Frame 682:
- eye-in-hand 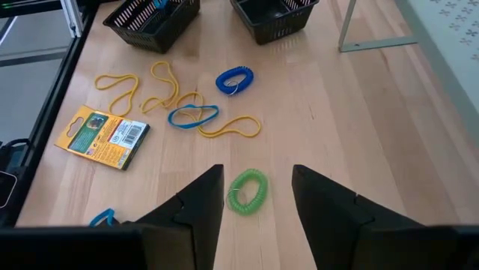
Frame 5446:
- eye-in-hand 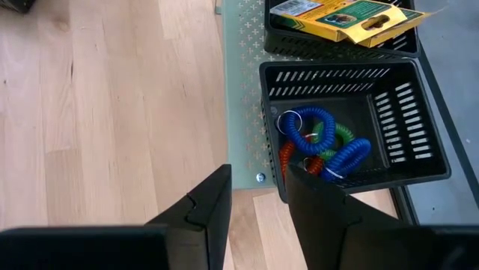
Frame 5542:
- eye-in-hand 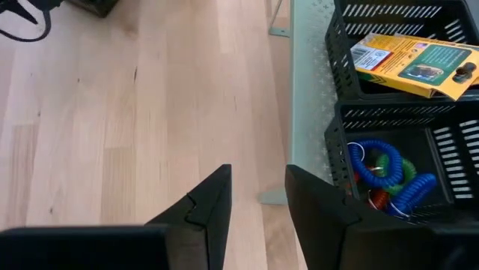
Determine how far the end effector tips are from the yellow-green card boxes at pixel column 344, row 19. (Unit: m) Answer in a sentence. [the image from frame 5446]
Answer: The gap is 0.193 meters.
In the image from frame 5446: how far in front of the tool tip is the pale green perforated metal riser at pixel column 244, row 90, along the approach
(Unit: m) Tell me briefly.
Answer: 0.152 meters.
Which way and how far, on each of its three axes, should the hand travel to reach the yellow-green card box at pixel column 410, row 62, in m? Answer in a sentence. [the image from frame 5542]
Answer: Head 0.156 meters right, 0.039 meters up and 0.149 meters forward.
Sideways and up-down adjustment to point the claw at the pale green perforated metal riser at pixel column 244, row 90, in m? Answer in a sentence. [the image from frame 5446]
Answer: You'd go 0.006 meters left and 0.010 meters up.
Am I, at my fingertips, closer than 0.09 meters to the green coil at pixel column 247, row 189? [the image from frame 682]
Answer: Nope.
